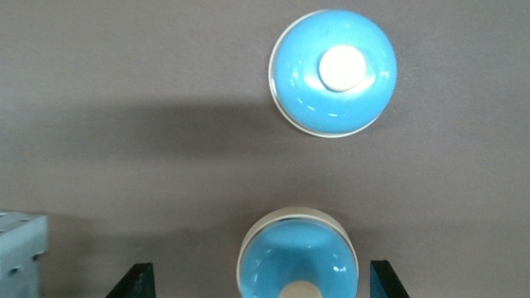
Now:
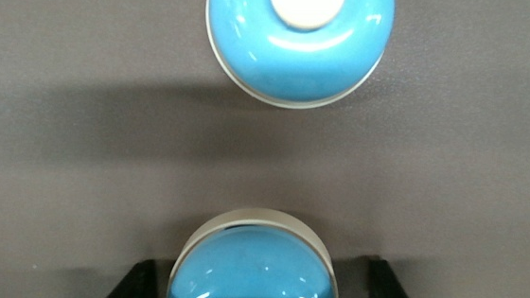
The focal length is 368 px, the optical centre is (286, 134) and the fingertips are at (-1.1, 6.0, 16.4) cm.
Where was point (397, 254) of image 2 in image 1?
[399, 241]
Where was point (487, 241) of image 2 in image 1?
[465, 232]
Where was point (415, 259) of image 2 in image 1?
[412, 245]
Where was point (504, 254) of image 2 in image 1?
[478, 241]
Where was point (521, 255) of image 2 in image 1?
[490, 242]
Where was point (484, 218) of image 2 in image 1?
[462, 215]
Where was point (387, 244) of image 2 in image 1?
[392, 233]
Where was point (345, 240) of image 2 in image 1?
[362, 230]
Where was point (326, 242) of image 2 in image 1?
[348, 232]
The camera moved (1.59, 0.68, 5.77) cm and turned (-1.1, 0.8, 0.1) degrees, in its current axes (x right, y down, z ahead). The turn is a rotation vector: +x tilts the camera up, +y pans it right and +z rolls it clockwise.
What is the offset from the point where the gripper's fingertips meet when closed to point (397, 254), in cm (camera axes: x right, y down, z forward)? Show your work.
Same point in image 1: (399, 241)
Lens distortion: small
Corrected for the turn = (399, 241) rotated by (1.1, -0.8, -0.1) degrees = (393, 233)
Shift in y = 233 - 254 = -21 px
Pixels from centre = 233 - 134 = 99 px
Depth = (focal length · move down - pixels from centre · move ahead) / shift = (368 · 0.68 - 99 · 5.77) / (-21) = (250.24 - 571.23) / (-21) = -320.99 / (-21) = 15.3 cm
Right of the camera = (x - centre x) · depth / focal length = (397 - 286) · 15.3 / 368 = 4.6 cm
Down from the camera = (y - centre y) · depth / focal length = (254 - 134) · 15.3 / 368 = 5.0 cm
From the fingertips = (right, down, depth) - fingertips = (4.6, 5.0, 15.3) - (-1.1, 6.0, 16.4) = (5.7, -1.0, -1.1) cm
Is that point where the fingertips would close? no
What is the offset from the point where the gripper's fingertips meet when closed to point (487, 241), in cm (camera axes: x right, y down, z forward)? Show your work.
Same point in image 1: (465, 232)
Lens distortion: small
Corrected for the turn = (465, 232) rotated by (1.1, -0.8, -0.1) degrees = (458, 224)
Shift in x = 458 - 487 = -29 px
Pixels from centre = 458 - 286 = 172 px
Depth = (focal length · move right - pixels from centre · move ahead) / shift = (368 · 1.59 - 172 · 5.77) / (-29) = (585.12 - 992.44) / (-29) = -407.32 / (-29) = 14.0 cm
Right of the camera ≈ 7.8 cm
Down from the camera ≈ 4.1 cm
From the fingertips = (right, down, depth) - fingertips = (7.8, 4.1, 14.0) - (-1.1, 6.0, 16.4) = (8.9, -1.9, -2.4) cm
Is that point where the fingertips would close? no
